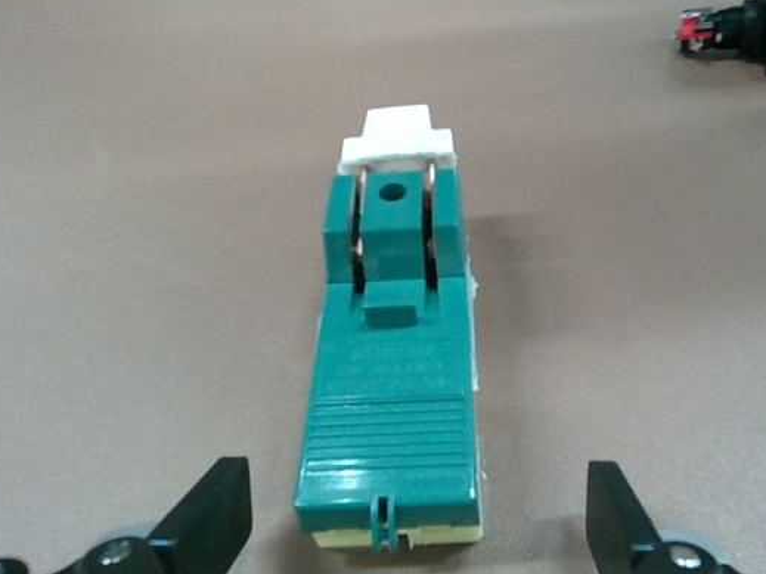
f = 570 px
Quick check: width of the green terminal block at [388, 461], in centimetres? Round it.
4 centimetres

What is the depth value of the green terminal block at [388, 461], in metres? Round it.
0.14 metres

